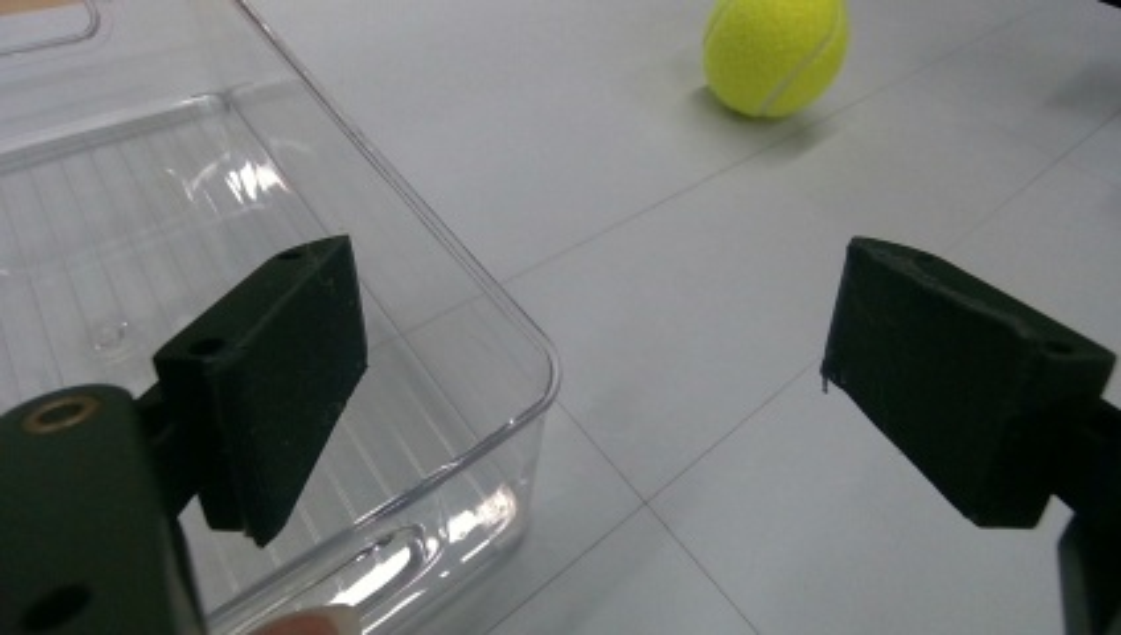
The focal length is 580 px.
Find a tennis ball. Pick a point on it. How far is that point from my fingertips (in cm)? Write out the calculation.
Where the fingertips would meet: at (585, 292), depth ≈ 10.8 cm
Tennis ball: at (775, 41), depth ≈ 25.2 cm
Ahead = object depth - fingertip depth = 25.2 - 10.8 = 14.4 cm
Right of the fingertips ≈ 9.0 cm
Down from the fingertips ≈ -11.8 cm
Distance = √(ahead² + right² + down²) = √(14.4² + 9.0² + (-11.8)²) = 20.7 cm
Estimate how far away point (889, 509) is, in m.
0.169
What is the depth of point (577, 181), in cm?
25.1
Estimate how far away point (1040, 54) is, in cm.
38.2
